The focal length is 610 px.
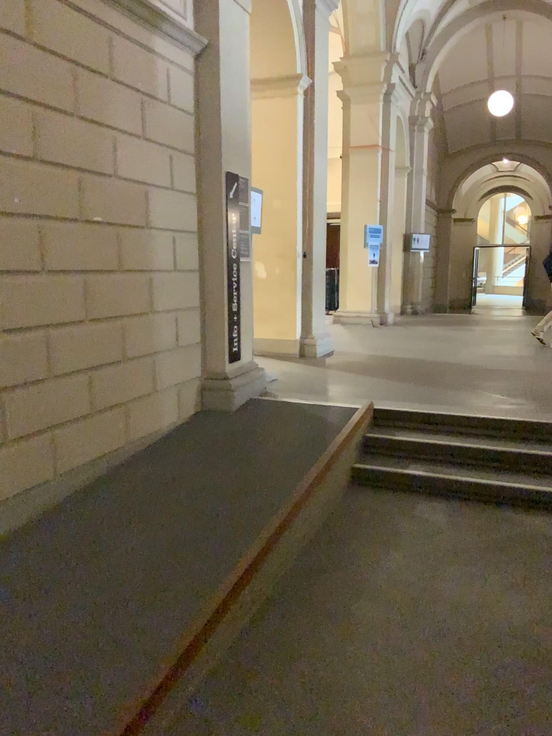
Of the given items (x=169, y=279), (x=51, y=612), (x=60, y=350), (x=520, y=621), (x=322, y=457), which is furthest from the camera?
(x=169, y=279)

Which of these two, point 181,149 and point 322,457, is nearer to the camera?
point 322,457

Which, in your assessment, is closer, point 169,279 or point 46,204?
point 46,204

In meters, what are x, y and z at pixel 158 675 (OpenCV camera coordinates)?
(-0.39, 1.02, 2.02)

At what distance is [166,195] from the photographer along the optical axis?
428cm

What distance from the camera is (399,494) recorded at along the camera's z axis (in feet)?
13.4

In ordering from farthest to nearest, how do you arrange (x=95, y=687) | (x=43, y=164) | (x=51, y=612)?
(x=43, y=164)
(x=51, y=612)
(x=95, y=687)

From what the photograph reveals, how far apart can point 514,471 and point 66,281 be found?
3144mm

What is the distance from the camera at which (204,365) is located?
194 inches

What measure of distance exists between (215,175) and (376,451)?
8.23ft

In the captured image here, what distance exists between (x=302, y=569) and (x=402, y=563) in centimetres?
52

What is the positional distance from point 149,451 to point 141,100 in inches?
89.4

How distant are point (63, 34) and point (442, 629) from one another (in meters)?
3.44

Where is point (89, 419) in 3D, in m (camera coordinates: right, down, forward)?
(-1.11, 0.32, 3.62)

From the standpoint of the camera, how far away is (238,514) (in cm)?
318

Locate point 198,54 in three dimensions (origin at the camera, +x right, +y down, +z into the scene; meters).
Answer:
(-0.59, -2.33, 4.59)

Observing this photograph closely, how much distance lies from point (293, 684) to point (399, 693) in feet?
1.25

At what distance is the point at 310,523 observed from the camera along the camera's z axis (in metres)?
3.43

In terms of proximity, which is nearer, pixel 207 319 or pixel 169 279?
pixel 169 279

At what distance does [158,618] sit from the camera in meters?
2.39

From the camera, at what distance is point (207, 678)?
2.27 m

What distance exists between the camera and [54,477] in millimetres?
3359

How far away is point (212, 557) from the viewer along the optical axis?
110 inches
